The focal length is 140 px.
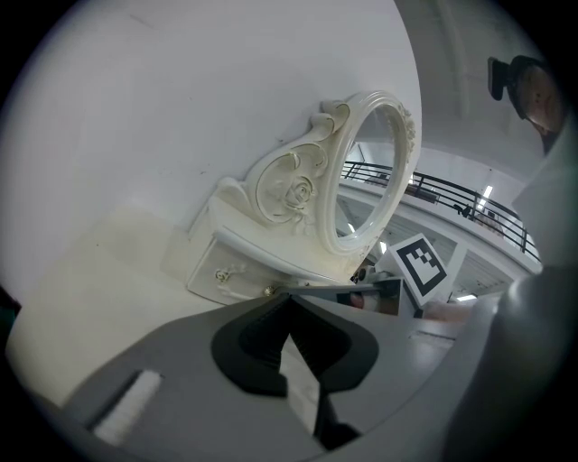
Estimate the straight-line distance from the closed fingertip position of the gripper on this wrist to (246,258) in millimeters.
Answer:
57

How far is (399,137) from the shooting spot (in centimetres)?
45.9

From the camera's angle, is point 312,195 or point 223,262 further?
point 312,195

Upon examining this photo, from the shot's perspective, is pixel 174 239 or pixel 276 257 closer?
pixel 276 257

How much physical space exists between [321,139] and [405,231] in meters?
4.224

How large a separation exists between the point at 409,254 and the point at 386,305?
0.057 meters

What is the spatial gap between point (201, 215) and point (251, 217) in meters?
0.087

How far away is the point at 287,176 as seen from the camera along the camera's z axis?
0.809 feet

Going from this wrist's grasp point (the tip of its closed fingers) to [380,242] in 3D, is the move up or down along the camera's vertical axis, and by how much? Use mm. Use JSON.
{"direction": "down", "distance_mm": 371}

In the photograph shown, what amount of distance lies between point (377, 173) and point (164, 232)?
14.948 feet

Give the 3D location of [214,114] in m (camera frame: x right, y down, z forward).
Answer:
(-0.120, -0.190, 0.165)

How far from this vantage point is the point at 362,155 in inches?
138.98

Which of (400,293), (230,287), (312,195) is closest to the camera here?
(400,293)

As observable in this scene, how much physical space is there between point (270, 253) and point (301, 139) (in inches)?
9.19

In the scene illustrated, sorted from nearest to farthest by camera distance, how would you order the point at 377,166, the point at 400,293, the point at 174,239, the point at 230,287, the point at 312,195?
the point at 400,293 < the point at 230,287 < the point at 174,239 < the point at 312,195 < the point at 377,166

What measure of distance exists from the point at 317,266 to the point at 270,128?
40.9 centimetres

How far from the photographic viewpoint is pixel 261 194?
23.4 centimetres

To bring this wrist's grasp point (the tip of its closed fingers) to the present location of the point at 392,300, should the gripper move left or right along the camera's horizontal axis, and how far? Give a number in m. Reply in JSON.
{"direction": "right", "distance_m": 0.090}

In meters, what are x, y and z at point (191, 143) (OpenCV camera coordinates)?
(-0.155, -0.139, 0.167)

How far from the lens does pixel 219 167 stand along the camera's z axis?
8.22 inches

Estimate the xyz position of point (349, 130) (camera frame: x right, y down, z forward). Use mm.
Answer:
(139, -231, 256)

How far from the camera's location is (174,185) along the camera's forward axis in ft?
0.587

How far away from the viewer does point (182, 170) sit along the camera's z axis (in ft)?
0.584

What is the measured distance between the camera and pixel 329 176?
28.8 centimetres

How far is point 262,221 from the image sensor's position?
0.259 m

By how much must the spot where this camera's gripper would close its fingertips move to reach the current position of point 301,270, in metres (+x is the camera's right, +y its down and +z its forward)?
(0.008, -0.005, 0.052)

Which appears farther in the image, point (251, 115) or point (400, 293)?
point (251, 115)
